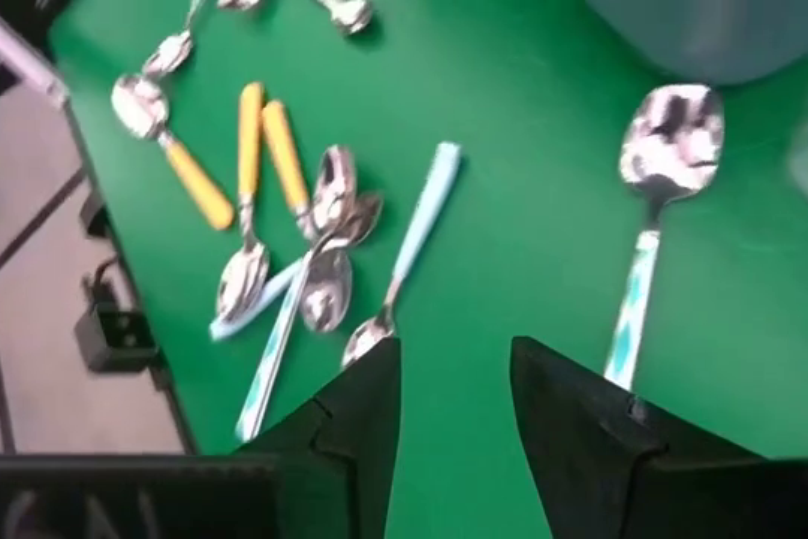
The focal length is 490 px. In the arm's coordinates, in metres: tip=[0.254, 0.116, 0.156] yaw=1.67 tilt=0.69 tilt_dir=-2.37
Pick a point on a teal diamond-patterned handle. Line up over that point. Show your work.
Teal diamond-patterned handle: pixel (623, 357)
Spot straight below the gripper: (571, 353)
Gap right in the image ≈ 0.026 m
Gap up in the image ≈ -0.002 m
Image right, in the arm's axes = (cos(yaw), sin(yaw)) = (cos(1.67), sin(1.67)) = (-0.099, 0.995)
Image up, in the arm's axes = (-sin(yaw), cos(yaw)) = (-0.995, -0.099)
Move = gap right × image right + gap up × image up = 0.026 × (-0.099, 0.995) + (-0.002) × (-0.995, -0.099) = (-0.001, 0.026) m
Target = tip + move = (0.254, 0.116) + (-0.001, 0.026) = (0.253, 0.142) m
Length of the move = √((-0.001)² + 0.026²) = 0.026 m
Already lined up (within 0.02 m)? 0.026 ≥ 0.02, so no
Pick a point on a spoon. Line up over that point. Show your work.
Spoon: pixel (672, 141)
Spot straight below the gripper: (571, 353)
Gap right in the image ≈ 0.054 m
Gap up in the image ≈ 0.102 m
Image right, in the arm's axes = (cos(yaw), sin(yaw)) = (cos(1.67), sin(1.67)) = (-0.099, 0.995)
Image up, in the arm's axes = (-sin(yaw), cos(yaw)) = (-0.995, -0.099)
Move = gap right × image right + gap up × image up = 0.054 × (-0.099, 0.995) + 0.102 × (-0.995, -0.099) = (-0.107, 0.044) m
Target = tip + move = (0.254, 0.116) + (-0.107, 0.044) = (0.147, 0.160) m
Length of the move = √((-0.107)² + 0.044²) = 0.116 m
Already lined up (within 0.02 m)? 0.116 ≥ 0.02, so no
